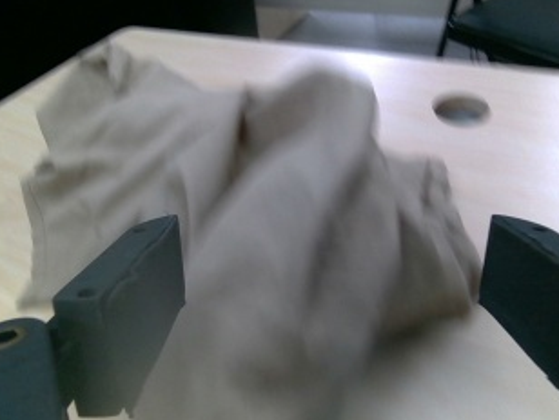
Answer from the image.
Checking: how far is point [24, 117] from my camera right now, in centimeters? Point [24, 117] sits about 49.2 cm away.
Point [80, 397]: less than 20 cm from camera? Yes.
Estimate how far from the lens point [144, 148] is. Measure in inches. Estimated at 13.1 in.
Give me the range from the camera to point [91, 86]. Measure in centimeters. About 39.1 cm.
